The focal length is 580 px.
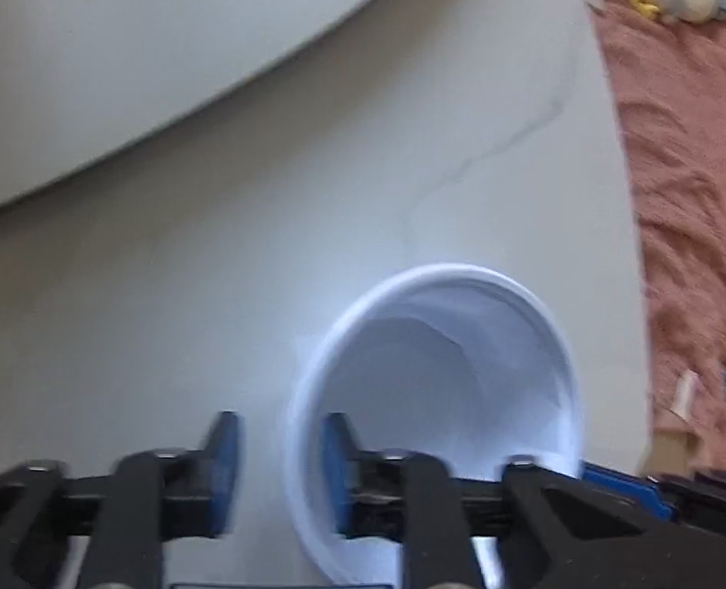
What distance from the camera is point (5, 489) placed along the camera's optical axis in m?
0.079

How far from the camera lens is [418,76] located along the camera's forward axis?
0.773ft

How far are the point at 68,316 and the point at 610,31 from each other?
0.961m

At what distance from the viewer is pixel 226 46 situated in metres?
0.178

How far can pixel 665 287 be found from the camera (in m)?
0.831

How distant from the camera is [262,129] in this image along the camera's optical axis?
0.664 feet

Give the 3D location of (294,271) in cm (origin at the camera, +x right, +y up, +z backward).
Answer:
(-2.4, 0.8, -20.5)

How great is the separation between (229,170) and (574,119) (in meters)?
0.183

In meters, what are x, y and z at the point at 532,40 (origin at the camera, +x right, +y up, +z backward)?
(0.090, 0.128, -0.271)

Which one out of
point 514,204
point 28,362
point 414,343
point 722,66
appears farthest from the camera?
point 722,66

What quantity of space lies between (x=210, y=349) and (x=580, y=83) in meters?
0.234

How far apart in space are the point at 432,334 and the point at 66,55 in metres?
0.156

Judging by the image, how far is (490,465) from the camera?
0.693 ft

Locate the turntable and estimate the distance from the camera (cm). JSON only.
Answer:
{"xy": [145, 1], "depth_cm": 16.7}

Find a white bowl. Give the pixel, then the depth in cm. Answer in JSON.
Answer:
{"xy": [446, 394], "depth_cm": 21.3}

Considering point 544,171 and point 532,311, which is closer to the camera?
point 532,311

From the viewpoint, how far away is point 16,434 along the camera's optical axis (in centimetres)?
15.8

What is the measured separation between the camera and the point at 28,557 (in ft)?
0.217

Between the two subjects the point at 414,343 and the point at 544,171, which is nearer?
the point at 414,343
